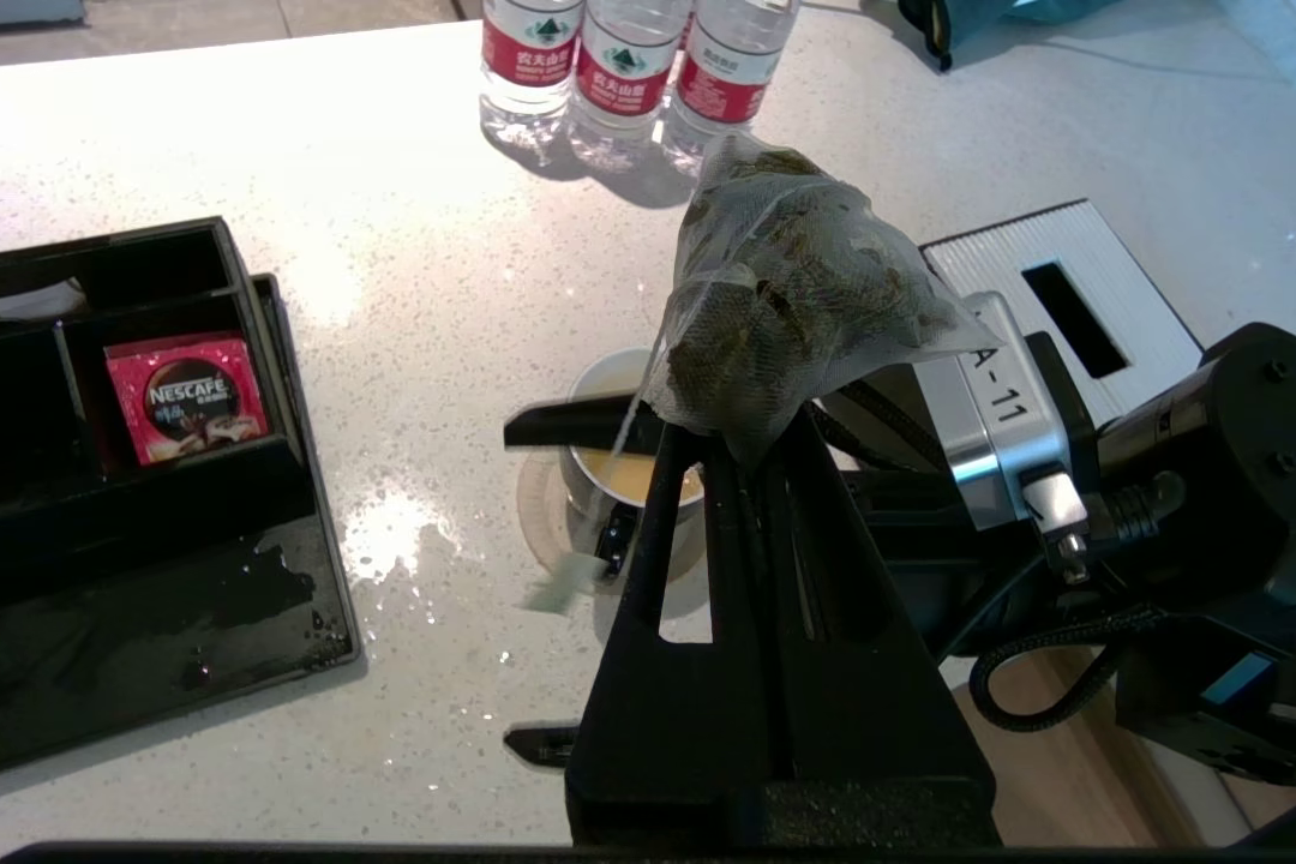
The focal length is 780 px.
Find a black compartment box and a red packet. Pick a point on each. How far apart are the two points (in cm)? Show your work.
Black compartment box: at (126, 589), depth: about 39.5 cm
Red packet: at (185, 385), depth: about 39.8 cm
Offset across the image: about 10.8 cm
Depth offset = 39.8 - 39.5 = 0.3 cm
Straight-line distance = sqrt(offset across the image^2 + depth offset^2) = sqrt(10.8^2 + 0.3^2) = 10.8 cm
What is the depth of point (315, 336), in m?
0.48
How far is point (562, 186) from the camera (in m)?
0.57
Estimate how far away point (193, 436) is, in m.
0.40
